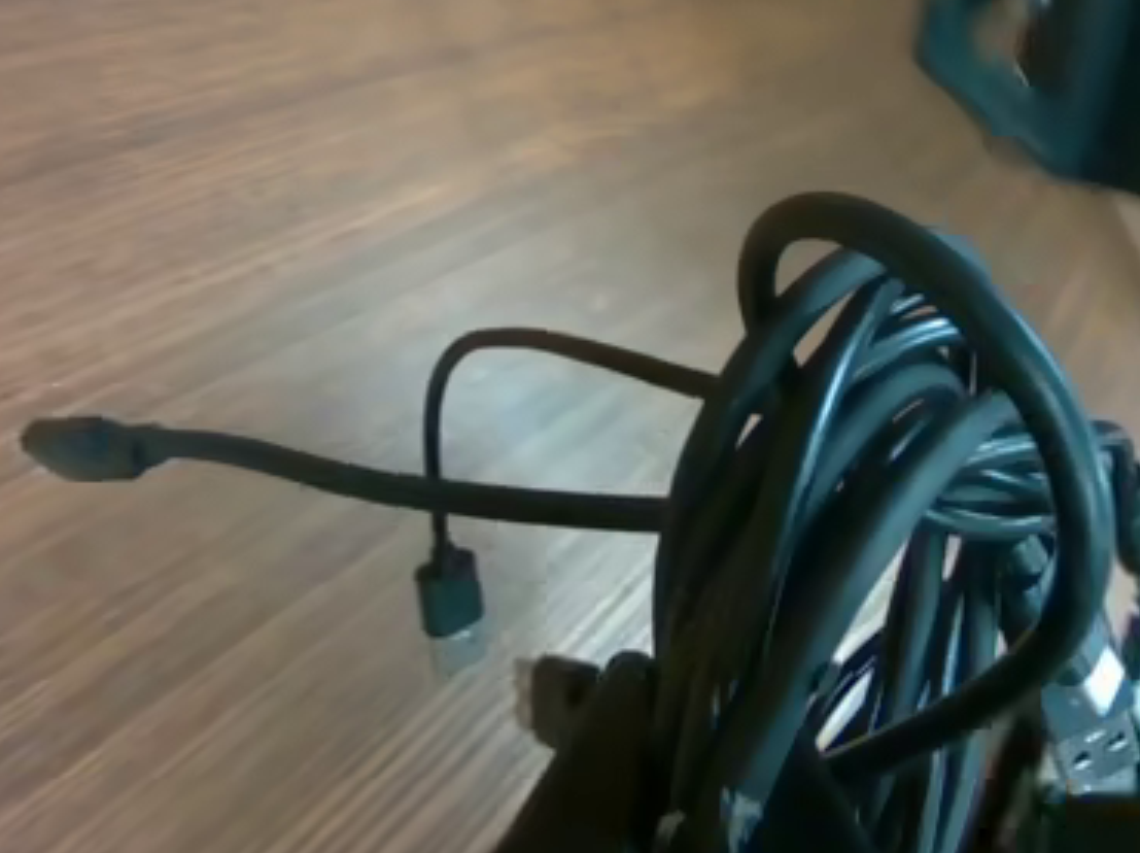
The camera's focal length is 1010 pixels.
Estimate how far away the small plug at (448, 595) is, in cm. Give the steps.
Actual size ≈ 3.6 cm
Endpoints: (442, 549), (460, 668)
Size in the image = √((460 - 442)² + (668 - 549)²) = 120 px
Depth = focal length × actual size / size in the image = 1010 × 3.6 / 120 = 30.3 cm
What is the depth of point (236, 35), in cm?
31.5
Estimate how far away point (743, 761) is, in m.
0.07
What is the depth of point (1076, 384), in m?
0.68
